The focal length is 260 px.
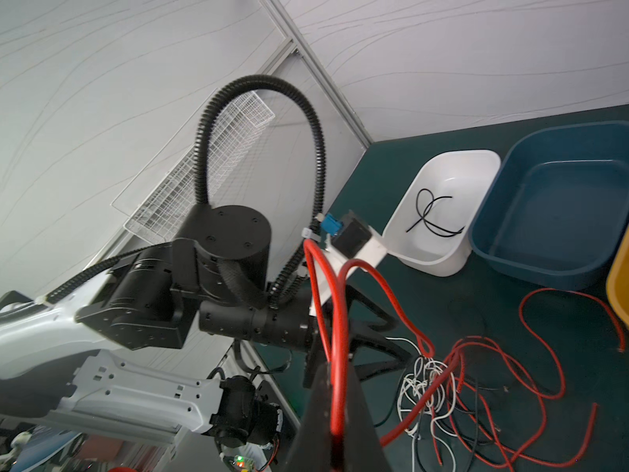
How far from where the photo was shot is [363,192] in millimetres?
799

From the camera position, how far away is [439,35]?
517 mm

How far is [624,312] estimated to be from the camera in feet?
0.77

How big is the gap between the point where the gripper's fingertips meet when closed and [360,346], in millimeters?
154

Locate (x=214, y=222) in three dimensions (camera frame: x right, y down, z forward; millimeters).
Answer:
(-81, -11, 225)

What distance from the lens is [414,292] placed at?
0.49 metres

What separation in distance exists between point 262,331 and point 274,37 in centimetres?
78.4

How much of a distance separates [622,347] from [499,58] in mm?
493

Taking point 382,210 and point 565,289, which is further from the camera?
point 382,210

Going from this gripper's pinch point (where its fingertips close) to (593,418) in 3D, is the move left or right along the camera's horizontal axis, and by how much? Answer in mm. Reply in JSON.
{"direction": "right", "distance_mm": 283}

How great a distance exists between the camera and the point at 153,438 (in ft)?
2.29

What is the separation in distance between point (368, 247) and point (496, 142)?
20.35 inches

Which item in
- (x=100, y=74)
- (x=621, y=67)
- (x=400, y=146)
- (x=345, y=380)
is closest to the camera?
(x=345, y=380)

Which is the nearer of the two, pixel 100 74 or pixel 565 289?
pixel 565 289

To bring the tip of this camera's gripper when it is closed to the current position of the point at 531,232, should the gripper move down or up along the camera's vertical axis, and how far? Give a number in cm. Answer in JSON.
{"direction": "up", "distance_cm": 5.2}

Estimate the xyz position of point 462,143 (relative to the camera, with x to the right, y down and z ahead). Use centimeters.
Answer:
(36.7, -21.4, 61.8)

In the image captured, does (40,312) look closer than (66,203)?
Yes

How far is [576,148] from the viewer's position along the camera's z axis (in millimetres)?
387

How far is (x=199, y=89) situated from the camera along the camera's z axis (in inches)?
26.54

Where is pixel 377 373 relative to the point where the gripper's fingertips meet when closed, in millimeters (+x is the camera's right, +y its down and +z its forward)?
(56, 78, 164)

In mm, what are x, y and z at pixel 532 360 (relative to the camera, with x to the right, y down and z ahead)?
(276, 148, 317)

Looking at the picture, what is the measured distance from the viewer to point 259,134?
2.497 feet

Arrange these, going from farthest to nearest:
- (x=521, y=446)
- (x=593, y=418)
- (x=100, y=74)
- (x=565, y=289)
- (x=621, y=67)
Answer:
(x=100, y=74), (x=621, y=67), (x=565, y=289), (x=521, y=446), (x=593, y=418)

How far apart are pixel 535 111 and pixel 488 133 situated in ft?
0.30

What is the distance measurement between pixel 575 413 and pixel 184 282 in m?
0.42

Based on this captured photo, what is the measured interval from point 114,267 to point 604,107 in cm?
75.7

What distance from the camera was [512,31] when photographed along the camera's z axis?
43.5 centimetres
